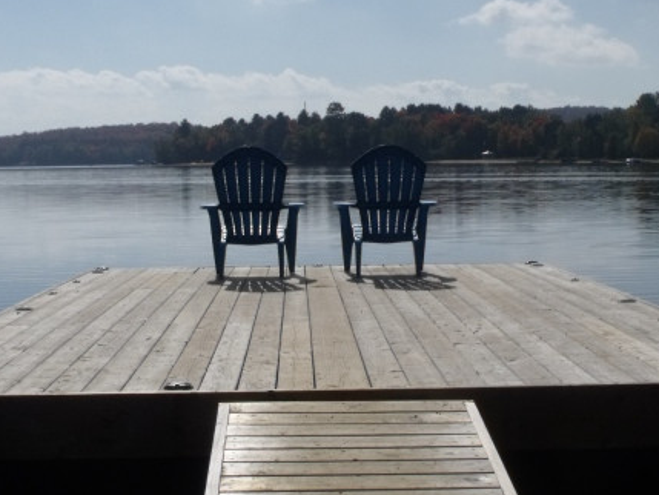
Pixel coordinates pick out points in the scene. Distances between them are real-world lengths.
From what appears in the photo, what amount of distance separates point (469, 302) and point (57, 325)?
1959 mm

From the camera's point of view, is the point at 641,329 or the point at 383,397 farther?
the point at 641,329

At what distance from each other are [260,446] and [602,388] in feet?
3.67

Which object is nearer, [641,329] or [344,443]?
[344,443]

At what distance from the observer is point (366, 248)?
46.0ft

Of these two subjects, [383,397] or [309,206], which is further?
[309,206]

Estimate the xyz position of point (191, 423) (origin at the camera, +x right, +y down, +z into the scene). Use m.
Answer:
(-0.43, 0.55, 3.86)

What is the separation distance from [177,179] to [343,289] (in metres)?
51.3

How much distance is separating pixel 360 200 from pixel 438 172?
54.9 metres

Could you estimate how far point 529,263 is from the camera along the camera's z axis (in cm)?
810

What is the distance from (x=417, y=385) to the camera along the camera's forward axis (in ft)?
13.0

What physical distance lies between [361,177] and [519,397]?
356 cm

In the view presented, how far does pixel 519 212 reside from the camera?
73.8 ft

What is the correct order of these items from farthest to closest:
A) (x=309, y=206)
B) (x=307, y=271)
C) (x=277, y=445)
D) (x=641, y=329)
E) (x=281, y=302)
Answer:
(x=309, y=206) > (x=307, y=271) > (x=281, y=302) > (x=641, y=329) > (x=277, y=445)

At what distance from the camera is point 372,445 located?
3559mm

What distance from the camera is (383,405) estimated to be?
3882 millimetres

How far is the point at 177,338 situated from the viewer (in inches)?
194

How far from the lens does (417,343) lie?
475cm

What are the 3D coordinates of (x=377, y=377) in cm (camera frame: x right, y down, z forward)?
(16, 44, 412)

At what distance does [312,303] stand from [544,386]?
2254mm

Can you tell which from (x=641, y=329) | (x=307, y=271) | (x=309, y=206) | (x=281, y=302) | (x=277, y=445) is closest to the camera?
(x=277, y=445)

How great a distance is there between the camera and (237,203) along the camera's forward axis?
24.1 feet

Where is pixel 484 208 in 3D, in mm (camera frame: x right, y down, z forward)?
(3053, -770, 24136)
